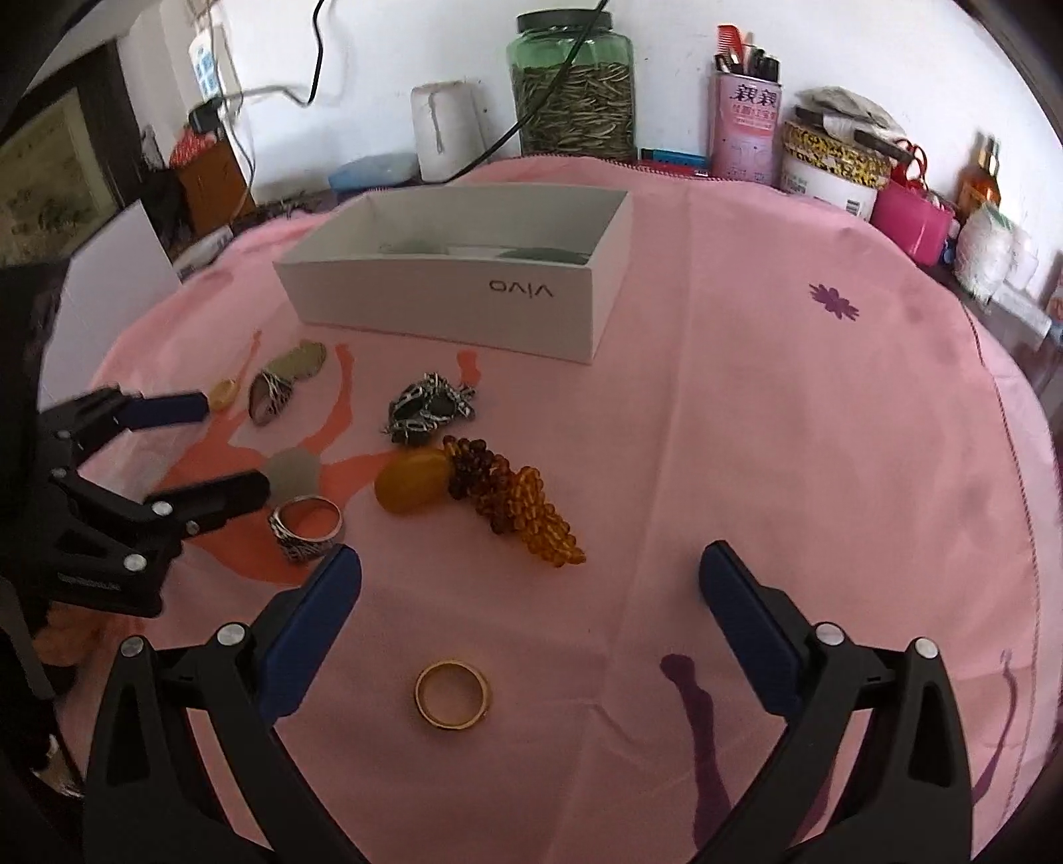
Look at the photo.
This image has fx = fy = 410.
camera-to-amber oval stone @ (415,481) distance ... 12.8 centimeters.
distance camera to the pink cloth @ (784,391) ... 14.6 centimeters.
width of the amber oval stone @ (415,481) ... 1.9 centimeters.
